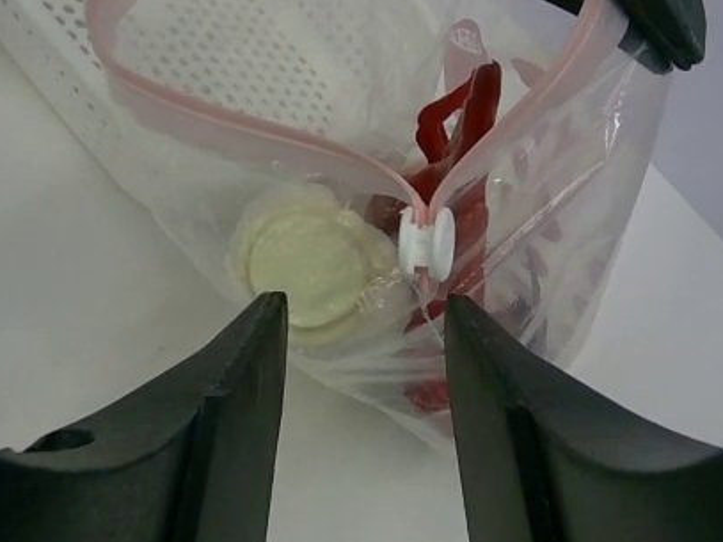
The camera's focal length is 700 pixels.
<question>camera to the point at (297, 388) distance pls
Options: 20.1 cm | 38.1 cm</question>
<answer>38.1 cm</answer>
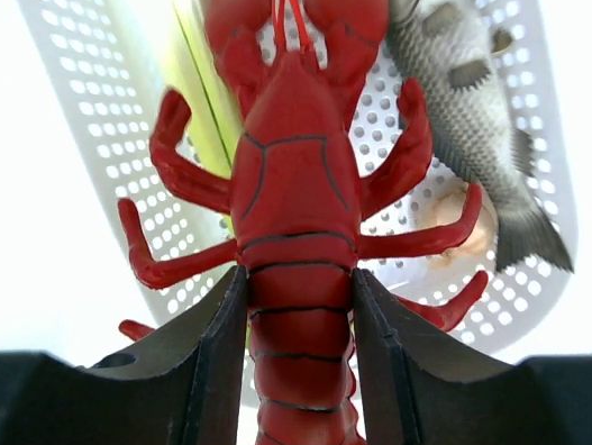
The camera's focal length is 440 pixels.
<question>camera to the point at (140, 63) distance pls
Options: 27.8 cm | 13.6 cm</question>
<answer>27.8 cm</answer>
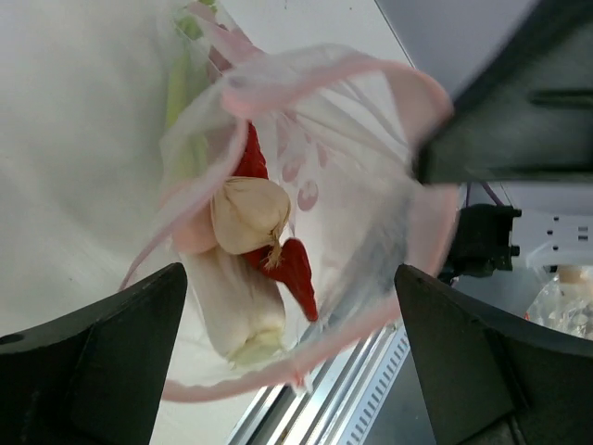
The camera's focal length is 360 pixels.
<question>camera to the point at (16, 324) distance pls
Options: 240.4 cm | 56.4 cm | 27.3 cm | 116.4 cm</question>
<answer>27.3 cm</answer>
